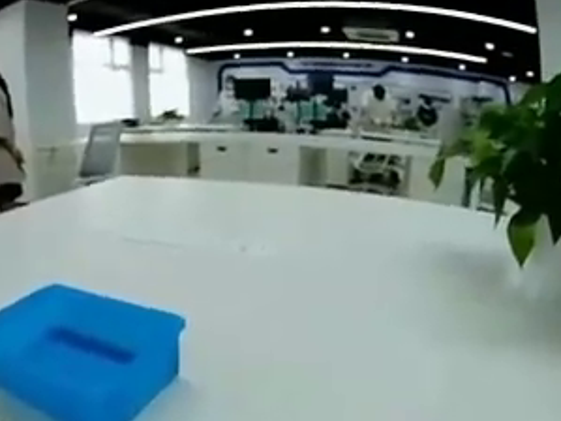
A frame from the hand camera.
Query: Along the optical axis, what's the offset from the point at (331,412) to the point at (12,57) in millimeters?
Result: 2857 millimetres
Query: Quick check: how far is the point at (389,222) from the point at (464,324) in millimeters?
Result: 428 millimetres
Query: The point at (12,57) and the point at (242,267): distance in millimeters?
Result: 4022 millimetres
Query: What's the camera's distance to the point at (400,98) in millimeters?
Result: 5193 millimetres
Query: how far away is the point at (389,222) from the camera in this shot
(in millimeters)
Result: 849 millimetres
